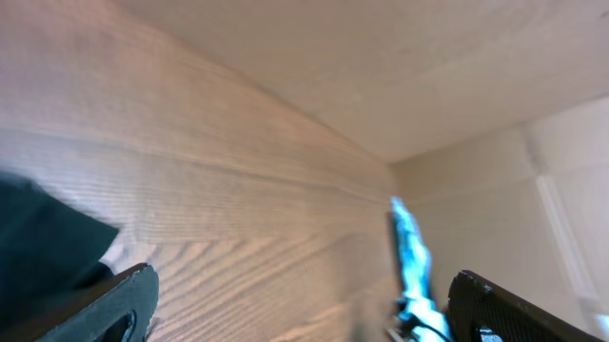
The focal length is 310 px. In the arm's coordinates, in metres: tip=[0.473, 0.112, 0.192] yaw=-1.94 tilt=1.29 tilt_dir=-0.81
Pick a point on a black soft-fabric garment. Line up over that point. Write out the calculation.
Black soft-fabric garment: at (55, 241)
Where the gripper would land: (35, 327)
Offset right in the image ≈ -0.011 m, ignoring height (the point only appears right of the landing spot because of the viewpoint)
Offset up in the image ≈ 0.051 m
Image right, in the arm's axes = (cos(yaw), sin(yaw)) = (cos(-1.94), sin(-1.94)) = (-0.361, -0.933)
Image up, in the arm's axes = (-sin(yaw), cos(yaw)) = (0.933, -0.361)
Move = offset right · image right + offset up · image up = -0.011 · (-0.361, -0.933) + 0.051 · (0.933, -0.361) = (0.052, -0.008) m
Target = tip + move = (0.473, 0.112) + (0.052, -0.008) = (0.525, 0.104) m
Length of the move = √(0.052² + (-0.008)²) = 0.053 m
Lined up to begin with (within 0.02 m)? 0.053 ≥ 0.02, so no
